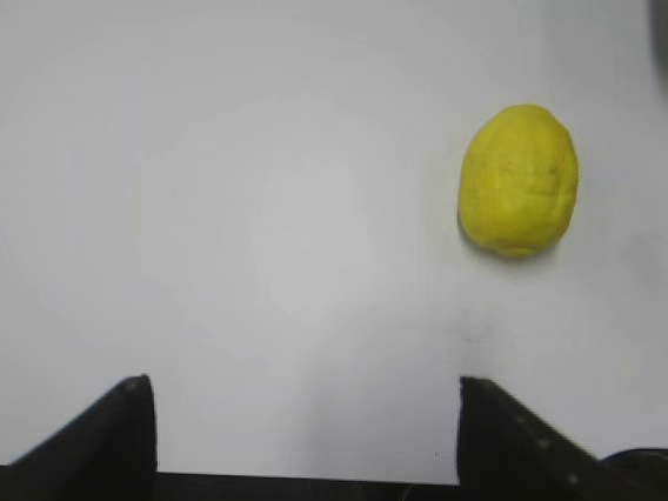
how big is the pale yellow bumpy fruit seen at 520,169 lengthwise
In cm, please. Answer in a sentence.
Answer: A ruler laid along the pale yellow bumpy fruit seen at 520,169 would read about 7.5 cm.
